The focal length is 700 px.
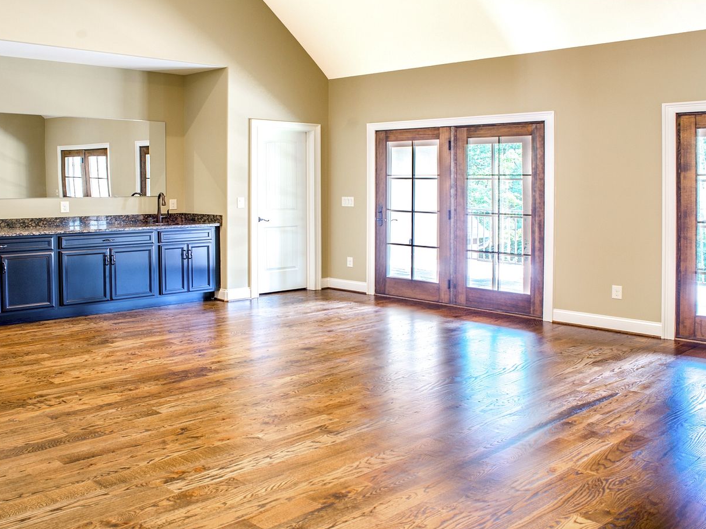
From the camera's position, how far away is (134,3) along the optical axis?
6.80 m

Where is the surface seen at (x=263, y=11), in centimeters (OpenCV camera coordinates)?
(-102, -289, 798)

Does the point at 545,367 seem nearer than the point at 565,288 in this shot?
Yes

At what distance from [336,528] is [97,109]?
614 cm

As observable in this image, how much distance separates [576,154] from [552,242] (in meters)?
0.86

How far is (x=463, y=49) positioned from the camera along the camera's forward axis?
23.4ft

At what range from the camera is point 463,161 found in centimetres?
748

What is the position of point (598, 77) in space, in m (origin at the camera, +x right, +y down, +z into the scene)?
(2.21, -1.69, 6.34)

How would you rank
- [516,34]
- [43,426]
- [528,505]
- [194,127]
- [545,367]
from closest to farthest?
[528,505]
[43,426]
[545,367]
[516,34]
[194,127]

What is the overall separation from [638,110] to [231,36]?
4.28 metres

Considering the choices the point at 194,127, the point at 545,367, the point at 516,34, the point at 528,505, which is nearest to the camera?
the point at 528,505

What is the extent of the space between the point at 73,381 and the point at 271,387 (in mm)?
1367

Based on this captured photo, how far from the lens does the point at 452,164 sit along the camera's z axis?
757cm

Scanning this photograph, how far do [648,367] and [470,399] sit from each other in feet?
5.40

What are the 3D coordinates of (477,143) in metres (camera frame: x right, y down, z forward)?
(1.30, -1.26, 7.34)

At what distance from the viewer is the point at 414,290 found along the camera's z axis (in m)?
8.10

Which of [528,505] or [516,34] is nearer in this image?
[528,505]

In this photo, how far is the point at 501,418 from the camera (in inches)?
160

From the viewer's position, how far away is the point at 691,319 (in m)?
5.99

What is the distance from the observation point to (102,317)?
274 inches

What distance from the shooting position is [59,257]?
6.75 m

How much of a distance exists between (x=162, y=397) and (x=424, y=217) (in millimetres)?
4263
